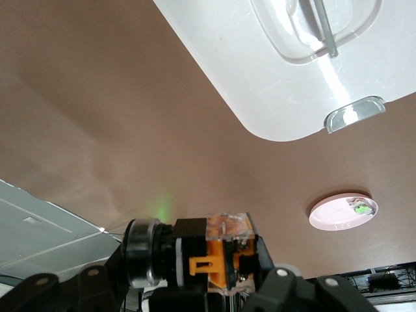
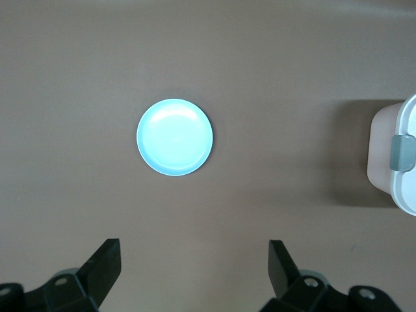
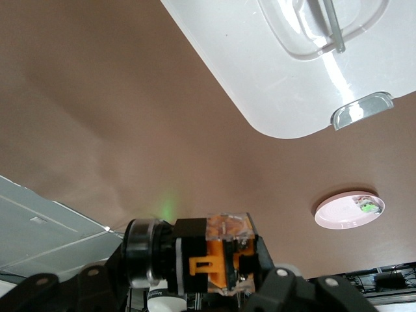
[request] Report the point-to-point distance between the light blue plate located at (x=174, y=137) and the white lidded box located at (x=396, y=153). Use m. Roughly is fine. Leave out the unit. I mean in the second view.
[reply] 0.46
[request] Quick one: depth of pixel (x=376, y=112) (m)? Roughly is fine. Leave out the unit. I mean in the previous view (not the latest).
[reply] 0.59
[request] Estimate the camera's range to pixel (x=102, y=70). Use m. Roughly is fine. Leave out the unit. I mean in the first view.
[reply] 0.42
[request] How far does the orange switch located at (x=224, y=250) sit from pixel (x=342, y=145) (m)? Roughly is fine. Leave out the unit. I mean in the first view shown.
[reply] 0.50
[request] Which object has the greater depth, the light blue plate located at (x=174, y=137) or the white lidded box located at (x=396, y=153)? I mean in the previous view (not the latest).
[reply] light blue plate
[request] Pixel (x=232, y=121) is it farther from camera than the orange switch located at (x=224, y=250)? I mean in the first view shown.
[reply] Yes
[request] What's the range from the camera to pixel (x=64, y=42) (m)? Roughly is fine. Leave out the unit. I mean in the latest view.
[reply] 0.39
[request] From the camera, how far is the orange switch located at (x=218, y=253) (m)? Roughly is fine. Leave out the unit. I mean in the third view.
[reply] 0.12
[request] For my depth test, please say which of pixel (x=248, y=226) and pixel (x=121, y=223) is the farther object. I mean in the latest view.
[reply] pixel (x=121, y=223)
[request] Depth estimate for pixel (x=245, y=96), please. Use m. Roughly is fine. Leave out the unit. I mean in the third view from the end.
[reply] 0.28
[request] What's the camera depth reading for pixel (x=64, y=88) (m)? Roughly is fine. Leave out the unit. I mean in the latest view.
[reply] 0.45
